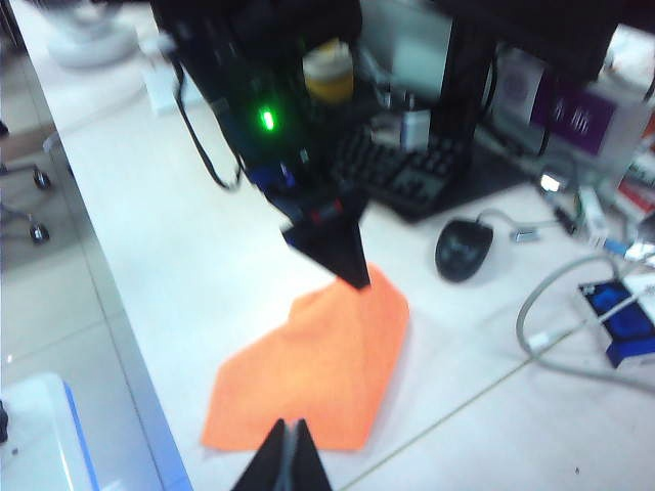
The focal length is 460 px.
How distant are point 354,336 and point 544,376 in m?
0.198

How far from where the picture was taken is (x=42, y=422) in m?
0.484

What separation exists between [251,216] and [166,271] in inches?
5.63

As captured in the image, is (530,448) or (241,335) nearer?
(530,448)

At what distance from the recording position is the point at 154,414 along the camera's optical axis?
1.299 metres

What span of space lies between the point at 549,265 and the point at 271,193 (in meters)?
0.405

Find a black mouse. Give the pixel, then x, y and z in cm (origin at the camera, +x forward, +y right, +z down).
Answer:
(463,249), at (56.0, 15.6, 0.6)

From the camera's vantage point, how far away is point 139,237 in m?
0.662

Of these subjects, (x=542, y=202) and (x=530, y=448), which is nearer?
(x=530, y=448)

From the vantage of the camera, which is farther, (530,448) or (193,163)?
(193,163)

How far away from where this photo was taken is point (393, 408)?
18.08 inches

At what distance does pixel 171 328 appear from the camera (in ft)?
1.786

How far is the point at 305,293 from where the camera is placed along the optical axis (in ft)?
1.874

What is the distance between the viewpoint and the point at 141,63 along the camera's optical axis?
1080 mm

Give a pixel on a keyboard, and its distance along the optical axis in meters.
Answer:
(409,169), 0.658 meters

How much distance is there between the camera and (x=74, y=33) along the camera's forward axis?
1.058m

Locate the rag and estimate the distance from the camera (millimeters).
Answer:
(318,369), 491 millimeters

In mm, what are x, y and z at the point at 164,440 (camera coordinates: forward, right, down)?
(1247, -451, 524)

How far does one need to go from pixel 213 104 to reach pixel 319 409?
0.303 meters

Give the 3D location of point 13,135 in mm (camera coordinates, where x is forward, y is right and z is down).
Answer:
(2393, -1639, -557)
